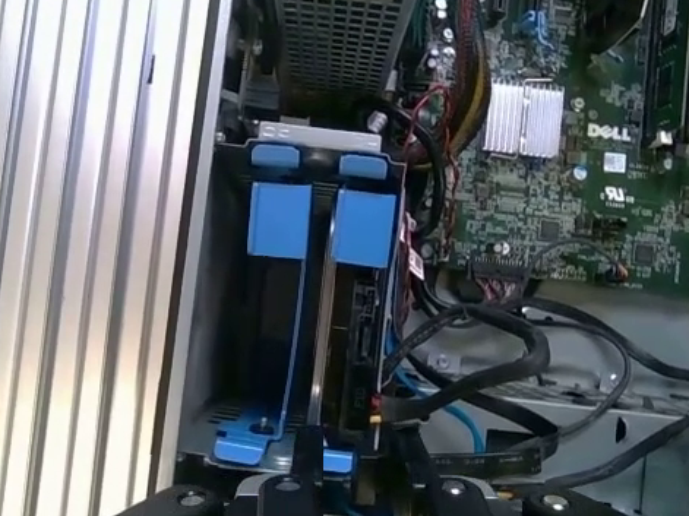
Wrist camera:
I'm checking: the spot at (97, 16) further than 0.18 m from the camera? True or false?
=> True
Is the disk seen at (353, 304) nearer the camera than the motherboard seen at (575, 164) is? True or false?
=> True
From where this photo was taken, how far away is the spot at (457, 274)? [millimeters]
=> 355 mm
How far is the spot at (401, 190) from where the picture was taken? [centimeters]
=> 21.2 cm
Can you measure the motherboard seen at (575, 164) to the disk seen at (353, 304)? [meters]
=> 0.215 m
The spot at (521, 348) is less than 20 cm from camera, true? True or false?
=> False
